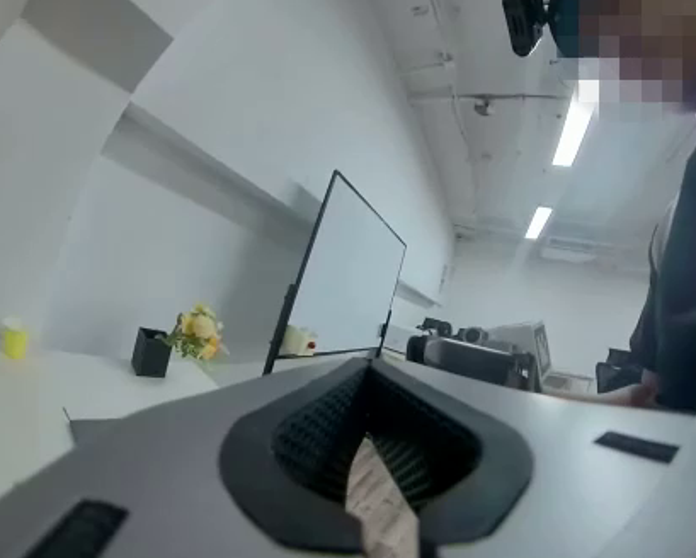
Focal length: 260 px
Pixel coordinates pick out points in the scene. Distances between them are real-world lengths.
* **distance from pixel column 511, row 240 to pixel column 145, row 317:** 220.4 inches
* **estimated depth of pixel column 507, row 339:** 10.0 inches
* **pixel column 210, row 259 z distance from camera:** 40.4 inches
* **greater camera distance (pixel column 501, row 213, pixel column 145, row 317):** pixel column 501, row 213
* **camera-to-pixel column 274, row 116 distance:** 36.7 inches
